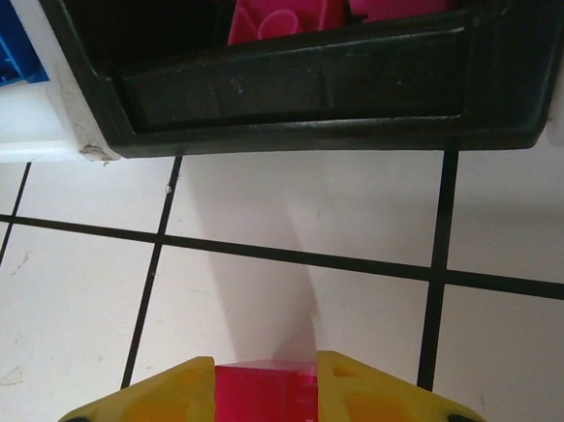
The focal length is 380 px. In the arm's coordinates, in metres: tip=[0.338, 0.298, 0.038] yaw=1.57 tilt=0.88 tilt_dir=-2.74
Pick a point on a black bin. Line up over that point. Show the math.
Black bin: at (304, 88)
Spot straight below the gripper: (274, 376)
Gap right in the picture ≈ 0.020 m
Gap up in the picture ≈ 0.066 m
Picture right, in the arm's axes = (cos(yaw), sin(yaw)) = (cos(1.57), sin(1.57)) = (0.001, 1.000)
Picture up, in the arm's axes = (-sin(yaw), cos(yaw)) = (-1.000, 0.001)
Move = gap right * picture right + gap up * picture up = 0.020 * (0.001, 1.000) + 0.066 * (-1.000, 0.001) = (-0.066, 0.020) m
Goal = tip + move = (0.338, 0.298) + (-0.066, 0.020) = (0.272, 0.318) m
Distance to move = sqrt((-0.066)^2 + 0.020^2) = 0.069 m
Already lined up (within 0.02 m)? 0.069 >= 0.02, so no
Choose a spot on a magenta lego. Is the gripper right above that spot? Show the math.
Magenta lego: at (266, 410)
Spot straight below the gripper: (274, 376)
Gap right in the picture ≈ -0.003 m
Gap up in the picture ≈ -0.008 m
Picture right, in the arm's axes = (cos(yaw), sin(yaw)) = (cos(1.57), sin(1.57)) = (0.001, 1.000)
Picture up, in the arm's axes = (-sin(yaw), cos(yaw)) = (-1.000, 0.001)
Move = gap right * picture right + gap up * picture up = -0.003 * (0.001, 1.000) + (-0.008) * (-1.000, 0.001) = (0.008, -0.003) m
Goal = tip + move = (0.338, 0.298) + (0.008, -0.003) = (0.346, 0.295) m
Distance to move = sqrt(0.008^2 + (-0.003)^2) = 0.009 m
Lined up (within 0.02 m)? 0.009 < 0.02, so yes
